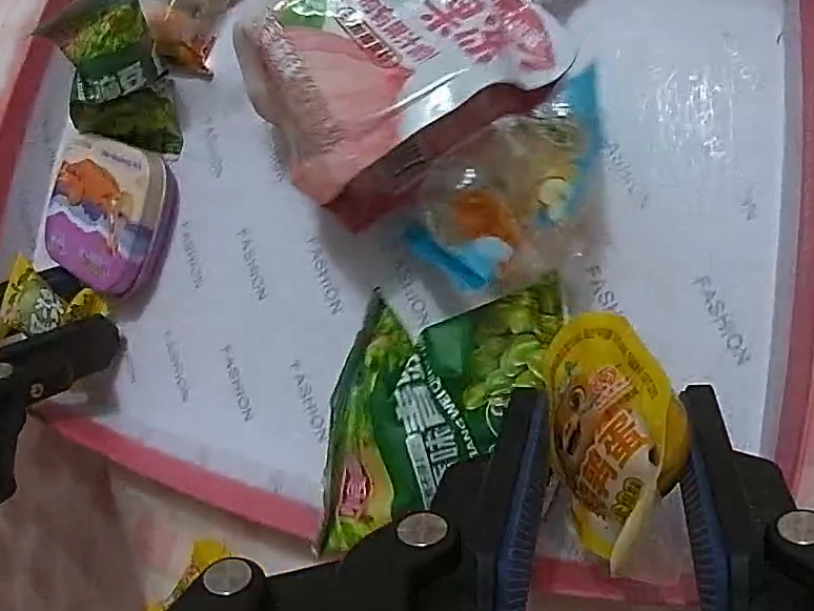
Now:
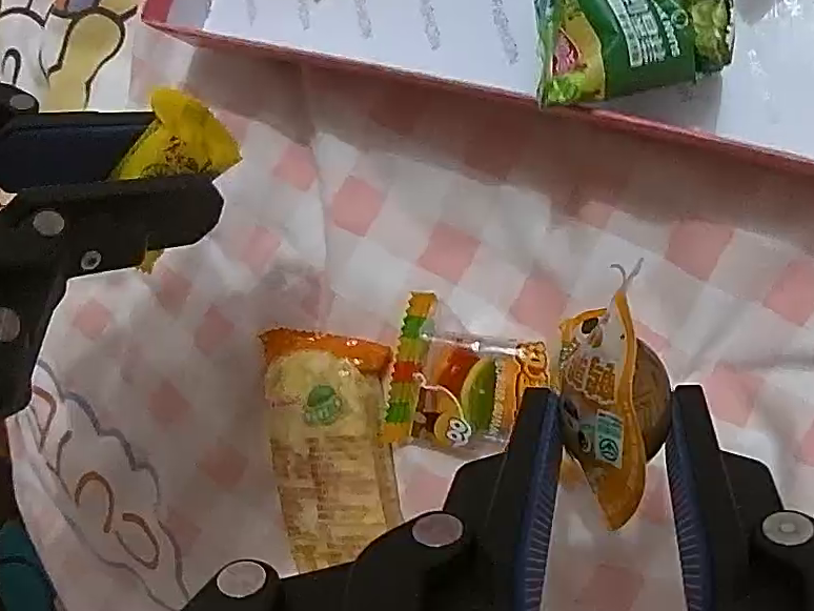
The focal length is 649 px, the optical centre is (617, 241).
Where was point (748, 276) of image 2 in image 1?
out of view
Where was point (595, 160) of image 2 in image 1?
hidden
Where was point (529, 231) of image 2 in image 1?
hidden
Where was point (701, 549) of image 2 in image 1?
on the gripper
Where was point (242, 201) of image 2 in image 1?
[72, 523]
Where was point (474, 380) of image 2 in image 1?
out of view
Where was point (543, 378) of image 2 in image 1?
out of view
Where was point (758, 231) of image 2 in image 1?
hidden
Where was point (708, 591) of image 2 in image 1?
on the gripper
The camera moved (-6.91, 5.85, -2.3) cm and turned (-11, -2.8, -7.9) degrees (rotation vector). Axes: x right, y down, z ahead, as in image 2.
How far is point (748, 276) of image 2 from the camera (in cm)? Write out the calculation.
In image 1: out of view, so can't triangulate
Depth by eye ≈ 18.0 cm
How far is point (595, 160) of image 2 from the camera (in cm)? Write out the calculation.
In image 1: hidden, so can't triangulate
Depth by eye ≈ 18.7 cm
